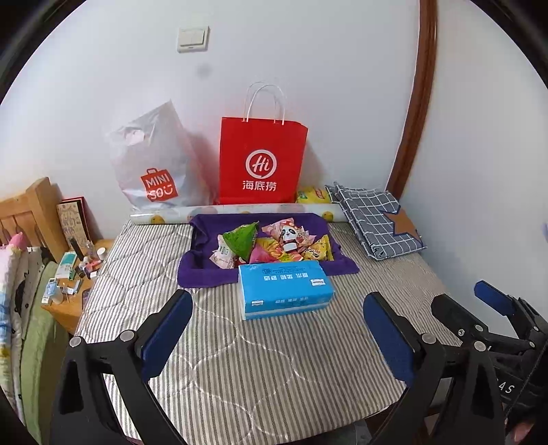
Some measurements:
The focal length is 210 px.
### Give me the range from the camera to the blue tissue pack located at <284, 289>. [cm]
33.3 centimetres.

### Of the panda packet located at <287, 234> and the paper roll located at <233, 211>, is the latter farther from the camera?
Yes.

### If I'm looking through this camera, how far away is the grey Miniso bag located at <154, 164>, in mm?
439 millimetres.

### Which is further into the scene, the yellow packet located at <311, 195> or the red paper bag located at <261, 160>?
The yellow packet.

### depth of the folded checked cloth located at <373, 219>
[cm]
62.5 centimetres.

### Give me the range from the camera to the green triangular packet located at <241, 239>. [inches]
15.5 inches.

